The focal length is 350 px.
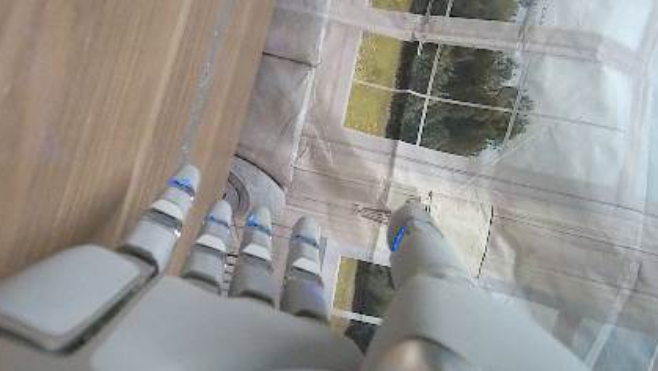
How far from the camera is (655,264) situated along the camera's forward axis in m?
0.61

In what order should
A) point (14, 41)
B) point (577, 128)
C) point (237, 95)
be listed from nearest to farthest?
point (14, 41) → point (237, 95) → point (577, 128)

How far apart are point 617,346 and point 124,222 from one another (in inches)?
29.02

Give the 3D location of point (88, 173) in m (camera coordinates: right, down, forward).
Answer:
(-0.110, -0.005, 0.145)

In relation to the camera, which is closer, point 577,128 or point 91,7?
point 91,7

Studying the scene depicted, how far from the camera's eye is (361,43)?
0.62 meters

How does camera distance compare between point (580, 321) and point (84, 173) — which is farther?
point (580, 321)

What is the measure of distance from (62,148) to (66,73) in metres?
0.03

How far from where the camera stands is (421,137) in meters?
0.61

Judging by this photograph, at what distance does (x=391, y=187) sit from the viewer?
59.5cm

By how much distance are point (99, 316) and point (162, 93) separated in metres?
0.18

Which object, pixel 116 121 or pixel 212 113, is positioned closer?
pixel 116 121

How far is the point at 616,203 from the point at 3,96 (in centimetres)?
73.3

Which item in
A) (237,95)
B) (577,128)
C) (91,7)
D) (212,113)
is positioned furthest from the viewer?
(577,128)

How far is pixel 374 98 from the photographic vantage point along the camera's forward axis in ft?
2.00

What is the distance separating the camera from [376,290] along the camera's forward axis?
592mm

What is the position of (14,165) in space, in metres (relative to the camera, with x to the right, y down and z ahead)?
(-0.103, -0.006, 0.100)

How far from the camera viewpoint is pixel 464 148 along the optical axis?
0.62 metres

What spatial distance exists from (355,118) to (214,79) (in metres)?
0.31

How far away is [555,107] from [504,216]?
0.16m

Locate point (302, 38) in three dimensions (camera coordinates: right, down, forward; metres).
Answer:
(-0.050, -0.222, 0.600)

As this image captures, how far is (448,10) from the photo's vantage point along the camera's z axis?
0.62 meters

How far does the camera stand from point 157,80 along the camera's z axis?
0.20m
